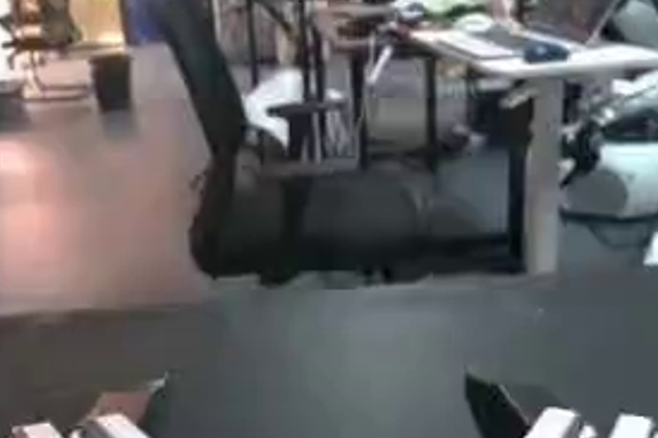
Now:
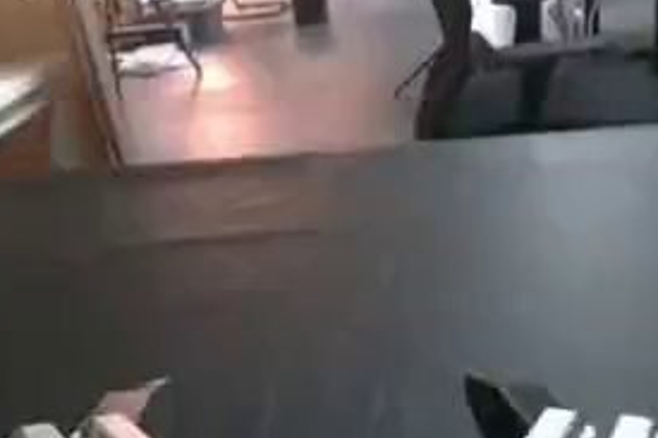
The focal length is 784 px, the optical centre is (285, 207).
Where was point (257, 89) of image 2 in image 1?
[56, 177]
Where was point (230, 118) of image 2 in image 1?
[26, 208]
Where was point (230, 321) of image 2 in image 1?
out of view
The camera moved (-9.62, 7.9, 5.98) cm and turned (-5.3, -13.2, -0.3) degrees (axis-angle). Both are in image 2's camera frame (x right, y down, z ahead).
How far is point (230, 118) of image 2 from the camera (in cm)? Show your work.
Same point in image 1: (26, 208)
Lens distortion: small
Corrected for the turn = (26, 208) rotated by (5.3, 13.2, 0.3) degrees = (215, 136)
Disparity in y = 136 − 118 = 18 px
Pixels from centre = 136 − 207 = -71 px
Depth = (focal length × move down − pixels from centre × move ahead) ÷ disparity = (784 × 7.9 − (-71) × 5.98) ÷ 18 = (6193.6 − (-424.58)) ÷ 18 = 6618.18 ÷ 18 = 367.7 cm
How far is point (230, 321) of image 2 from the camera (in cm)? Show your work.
Same point in image 1: out of view, so can't triangulate
Estimated depth ≈ 45.5 cm
